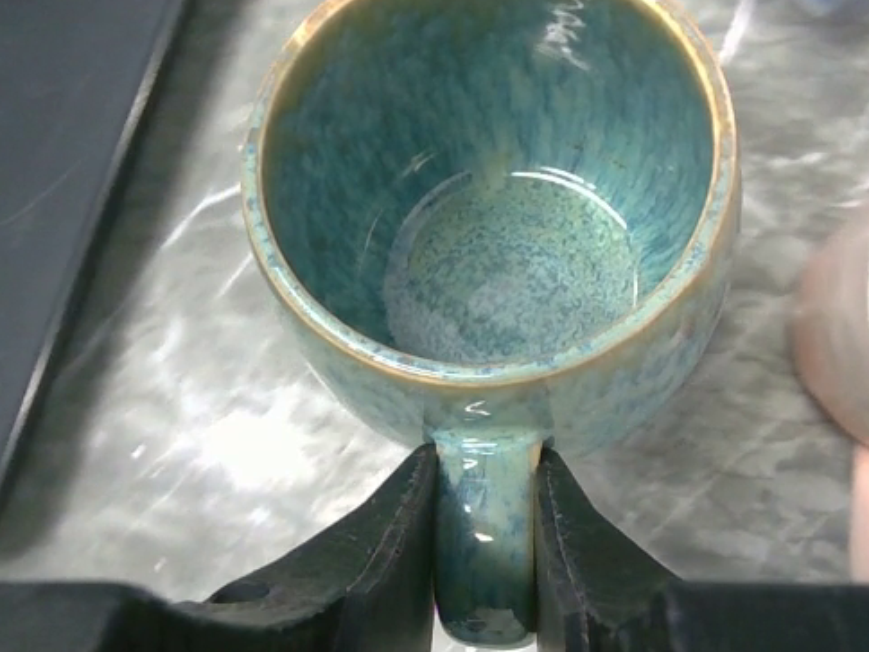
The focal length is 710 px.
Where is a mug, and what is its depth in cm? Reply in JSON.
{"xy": [491, 176], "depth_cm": 19.2}
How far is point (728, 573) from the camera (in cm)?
24.3
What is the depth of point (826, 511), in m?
0.239
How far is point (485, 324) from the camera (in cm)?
18.6
